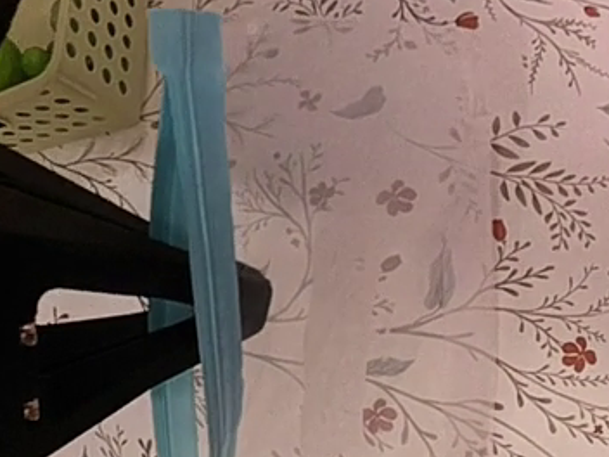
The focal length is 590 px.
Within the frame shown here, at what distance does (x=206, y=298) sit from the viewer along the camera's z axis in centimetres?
12.9

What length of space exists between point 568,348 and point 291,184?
147 millimetres

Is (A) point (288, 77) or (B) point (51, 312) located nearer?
(A) point (288, 77)

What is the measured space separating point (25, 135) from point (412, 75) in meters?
0.22

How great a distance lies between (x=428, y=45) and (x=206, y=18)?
0.19m

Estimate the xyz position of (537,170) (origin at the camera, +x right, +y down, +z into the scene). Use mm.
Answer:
(101, -24, 243)

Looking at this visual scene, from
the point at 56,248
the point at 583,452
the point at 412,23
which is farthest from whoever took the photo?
the point at 412,23

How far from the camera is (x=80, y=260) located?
0.11 metres

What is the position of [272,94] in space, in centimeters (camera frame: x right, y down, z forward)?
(-1.6, -6.9, 29.8)

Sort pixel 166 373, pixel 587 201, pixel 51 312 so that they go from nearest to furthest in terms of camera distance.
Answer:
1. pixel 166 373
2. pixel 587 201
3. pixel 51 312

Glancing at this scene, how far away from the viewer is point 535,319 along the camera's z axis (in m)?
0.23

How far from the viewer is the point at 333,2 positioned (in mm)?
297

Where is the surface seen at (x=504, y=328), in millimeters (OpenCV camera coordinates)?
(83, 41, 234)

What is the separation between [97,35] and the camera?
0.29 meters

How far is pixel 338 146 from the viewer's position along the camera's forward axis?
27.8 cm

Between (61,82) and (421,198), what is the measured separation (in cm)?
17.6

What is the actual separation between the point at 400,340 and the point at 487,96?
0.379 feet

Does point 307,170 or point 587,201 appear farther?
point 307,170

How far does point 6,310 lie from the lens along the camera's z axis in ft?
0.32

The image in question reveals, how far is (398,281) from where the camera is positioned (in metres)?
0.25

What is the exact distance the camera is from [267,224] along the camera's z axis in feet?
0.93

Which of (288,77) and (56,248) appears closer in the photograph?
(56,248)

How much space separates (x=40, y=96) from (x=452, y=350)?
0.23 metres
